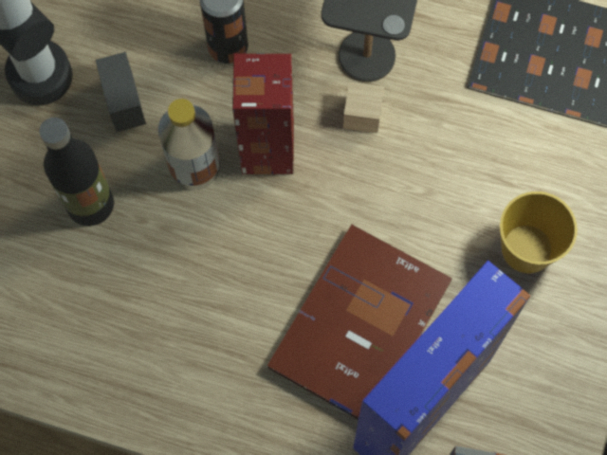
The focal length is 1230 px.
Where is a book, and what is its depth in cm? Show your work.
Location: (358, 320)
Endpoints: (316, 396), (402, 251)
Size in the image = √((402 − 316)² + (396 − 251)²) = 169 px
True size ≈ 20.5 cm
Distance from the camera = focal length × true size / size in the image = 1230 × 20.5 / 169 = 149.2 cm
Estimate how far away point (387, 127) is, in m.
1.572
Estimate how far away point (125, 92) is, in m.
1.526
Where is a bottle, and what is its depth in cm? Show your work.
Location: (75, 174)
Endpoints: (51, 182), (97, 159)
Size in the image = √((97 − 51)² + (182 − 159)²) = 51 px
True size ≈ 5.9 cm
Distance from the camera = focal length × true size / size in the image = 1230 × 5.9 / 51 = 142.3 cm
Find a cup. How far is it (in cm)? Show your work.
Location: (536, 231)
Endpoints: (538, 191), (538, 270)
Size in the image = 270 − 191 = 79 px
True size ≈ 9.3 cm
Distance from the camera = focal length × true size / size in the image = 1230 × 9.3 / 79 = 144.8 cm
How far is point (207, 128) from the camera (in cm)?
143.4
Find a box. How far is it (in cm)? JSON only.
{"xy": [439, 365], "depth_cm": 117.6}
